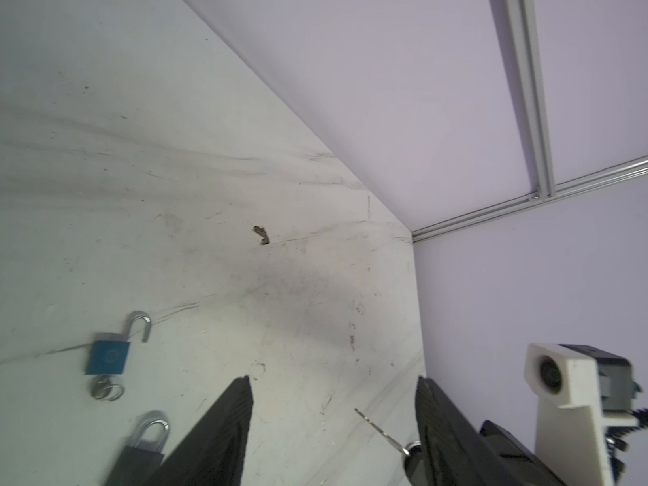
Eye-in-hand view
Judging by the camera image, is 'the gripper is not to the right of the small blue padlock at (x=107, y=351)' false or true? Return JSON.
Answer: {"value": "false"}
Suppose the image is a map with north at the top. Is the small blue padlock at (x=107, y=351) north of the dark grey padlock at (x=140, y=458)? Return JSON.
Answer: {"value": "yes"}
